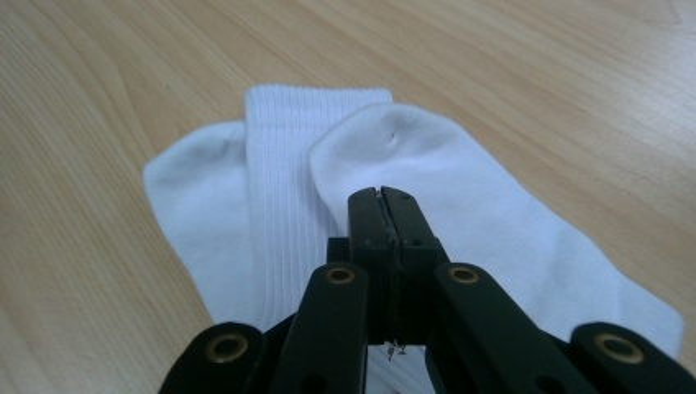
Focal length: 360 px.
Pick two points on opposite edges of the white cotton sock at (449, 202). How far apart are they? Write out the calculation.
Actual size ≈ 14.8 cm
Endpoints: (321, 141), (672, 309)
Size in pixels = sqrt((672 - 321)^2 + (309 - 141)^2) = 389 px
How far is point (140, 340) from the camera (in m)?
0.142
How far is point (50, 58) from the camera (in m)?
0.205
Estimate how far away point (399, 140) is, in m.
0.156
